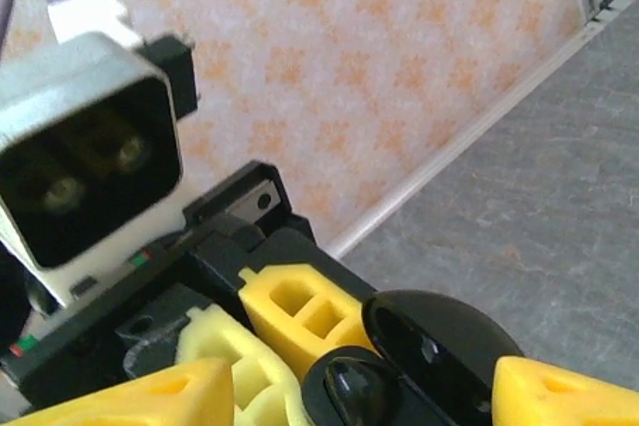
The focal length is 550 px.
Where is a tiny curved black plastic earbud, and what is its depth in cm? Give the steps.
Location: (361, 388)
Endpoints: (337, 412), (398, 388)
Size in the image = sqrt((398 - 337)^2 + (412 - 388)^2) = 66 px
Actual size ≈ 1.4 cm
Distance from the camera = focal length * actual size / size in the image = 550 * 1.4 / 66 = 11.7 cm
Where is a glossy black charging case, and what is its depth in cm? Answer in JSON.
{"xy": [402, 416], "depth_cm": 11.5}
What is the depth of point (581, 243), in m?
0.58
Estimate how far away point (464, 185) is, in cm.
71.2
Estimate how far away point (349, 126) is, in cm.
75.2
